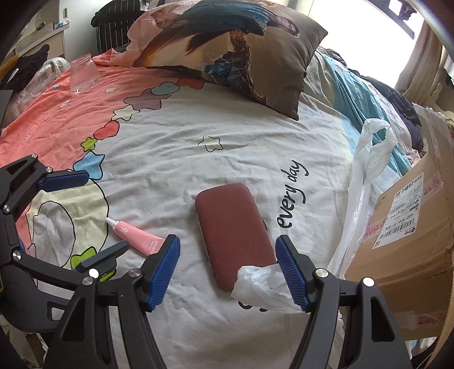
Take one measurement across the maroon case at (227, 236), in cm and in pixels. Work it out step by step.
Real size ~ 6.2 cm
Opposite edges: (205, 244), (264, 224)
Size in the image = sqrt((264 - 205)**2 + (244 - 224)**2) = 62 px
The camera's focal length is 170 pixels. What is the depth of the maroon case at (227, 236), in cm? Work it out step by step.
Depth = focal length * real size / size in the image = 170 * 6.2 / 62 = 17.0 cm
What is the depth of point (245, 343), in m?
0.122
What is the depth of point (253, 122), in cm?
27.9
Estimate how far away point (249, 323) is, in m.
0.135
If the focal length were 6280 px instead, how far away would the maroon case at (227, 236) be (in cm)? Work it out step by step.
Depth = focal length * real size / size in the image = 6280 * 6.2 / 62 = 628.0 cm
